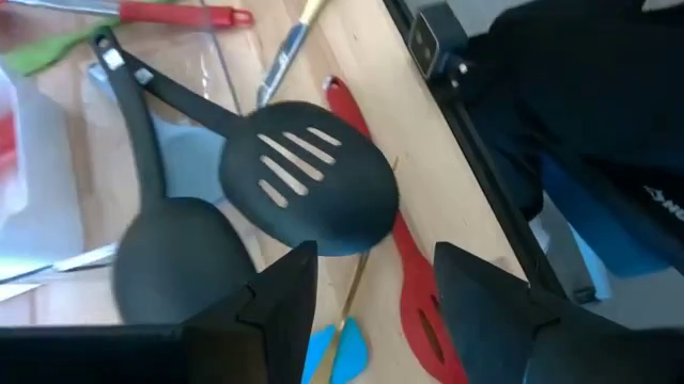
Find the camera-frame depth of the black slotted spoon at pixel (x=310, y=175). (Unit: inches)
6.0 inches
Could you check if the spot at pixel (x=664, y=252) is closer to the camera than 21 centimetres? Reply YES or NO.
NO
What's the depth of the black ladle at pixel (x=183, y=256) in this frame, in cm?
16.6 centimetres
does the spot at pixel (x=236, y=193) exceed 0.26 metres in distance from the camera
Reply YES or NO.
NO
